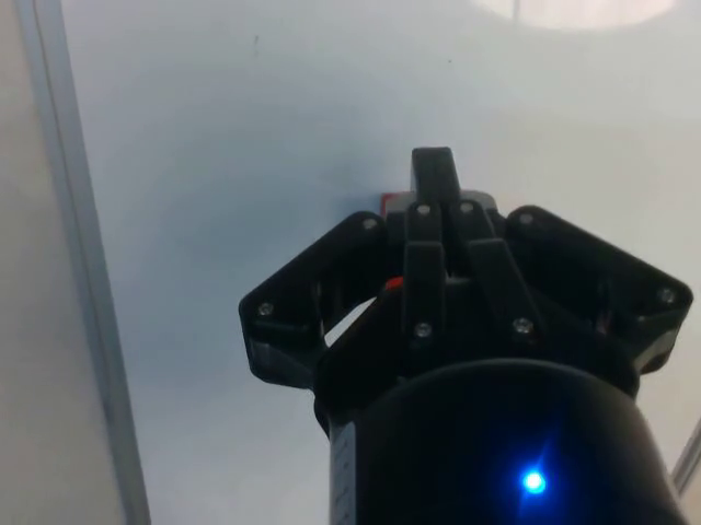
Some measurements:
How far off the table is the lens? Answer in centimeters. approximately 30.3 centimeters
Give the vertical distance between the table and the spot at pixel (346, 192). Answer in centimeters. approximately 0.0 centimeters
